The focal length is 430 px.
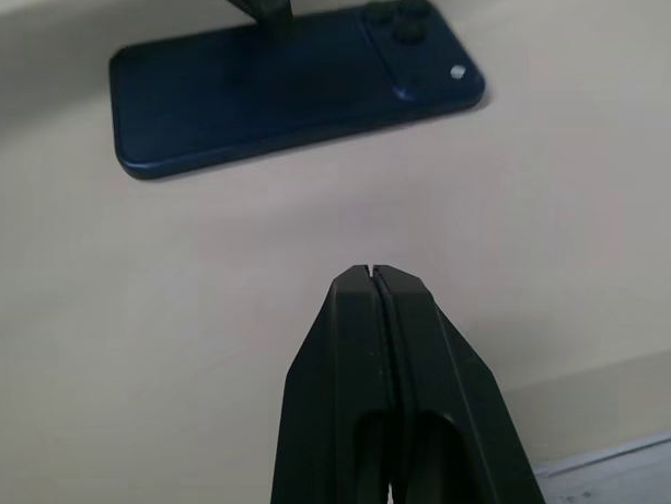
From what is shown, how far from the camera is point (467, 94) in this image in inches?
6.98

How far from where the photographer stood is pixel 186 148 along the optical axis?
16.6 centimetres

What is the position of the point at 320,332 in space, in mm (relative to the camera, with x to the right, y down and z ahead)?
(-3, 13, 71)

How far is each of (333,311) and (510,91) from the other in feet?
0.510

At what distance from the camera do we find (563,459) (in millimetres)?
113

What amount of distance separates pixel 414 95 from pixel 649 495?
0.150 m

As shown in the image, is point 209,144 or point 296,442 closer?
point 296,442

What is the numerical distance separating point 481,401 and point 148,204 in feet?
0.458

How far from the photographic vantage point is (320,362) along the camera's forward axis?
0.215ft

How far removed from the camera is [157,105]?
0.177 meters

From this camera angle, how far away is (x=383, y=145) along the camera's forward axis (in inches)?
6.77

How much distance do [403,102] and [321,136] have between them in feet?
0.119

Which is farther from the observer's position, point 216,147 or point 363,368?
point 216,147

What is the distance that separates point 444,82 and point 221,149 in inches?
3.76

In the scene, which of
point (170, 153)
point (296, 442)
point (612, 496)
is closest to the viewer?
point (296, 442)

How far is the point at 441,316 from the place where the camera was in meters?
0.075

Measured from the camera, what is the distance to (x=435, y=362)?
6.4cm

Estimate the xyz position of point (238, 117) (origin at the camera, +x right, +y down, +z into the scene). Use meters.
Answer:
(-0.039, -0.054, 0.173)

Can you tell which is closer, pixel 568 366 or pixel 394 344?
pixel 394 344

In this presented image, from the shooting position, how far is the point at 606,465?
4.43 inches

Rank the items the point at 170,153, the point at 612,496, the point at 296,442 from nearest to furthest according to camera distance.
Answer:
the point at 296,442
the point at 612,496
the point at 170,153

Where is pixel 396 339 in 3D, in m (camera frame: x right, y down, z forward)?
(0.010, 0.014, 0.068)
